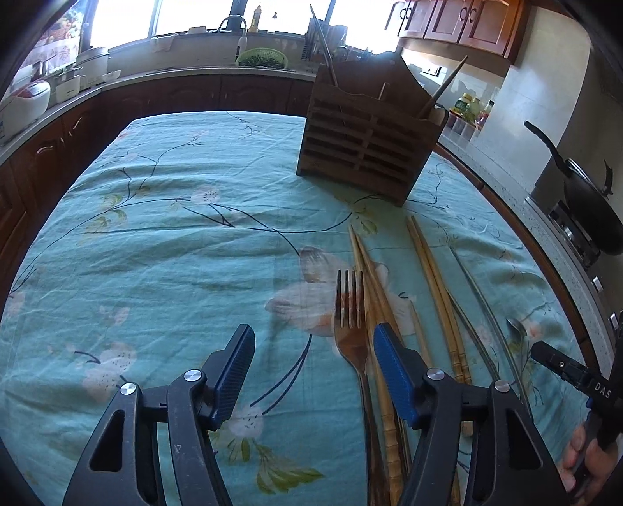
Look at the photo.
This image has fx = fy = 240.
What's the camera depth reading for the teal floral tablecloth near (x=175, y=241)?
16.6 cm.
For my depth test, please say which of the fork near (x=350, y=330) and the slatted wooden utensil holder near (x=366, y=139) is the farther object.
The slatted wooden utensil holder.
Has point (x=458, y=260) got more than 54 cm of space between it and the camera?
No.
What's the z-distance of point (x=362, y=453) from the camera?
10.3 cm.
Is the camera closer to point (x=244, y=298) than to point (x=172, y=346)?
No.
